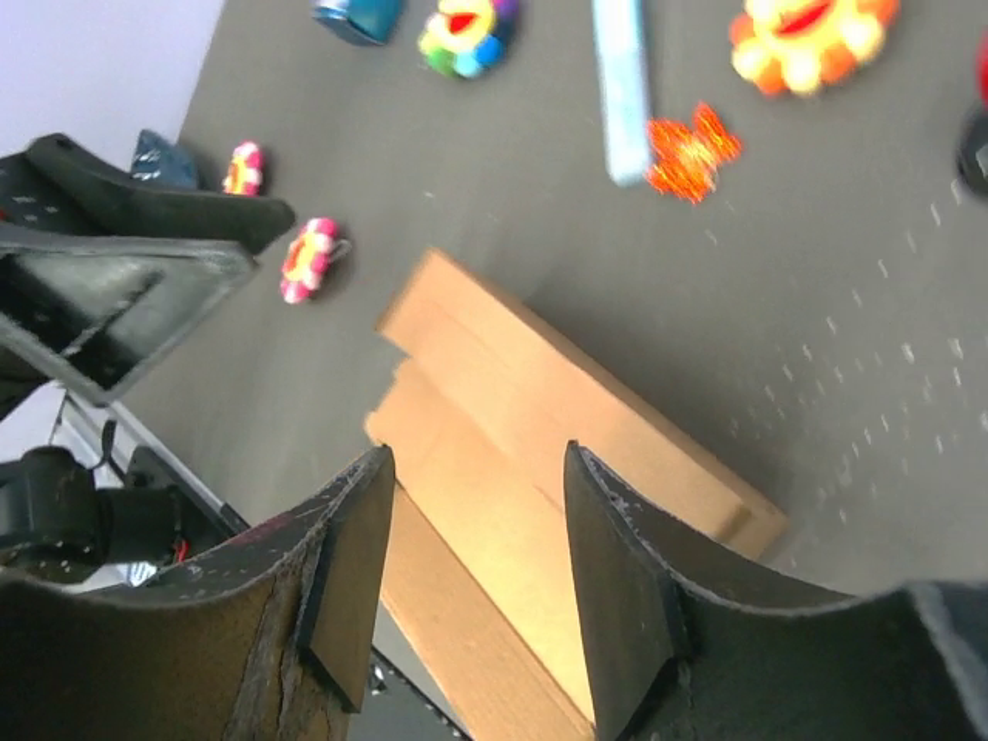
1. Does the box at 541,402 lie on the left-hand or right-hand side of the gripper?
Right.
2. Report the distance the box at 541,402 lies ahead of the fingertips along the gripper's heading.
I'd say 62 mm.
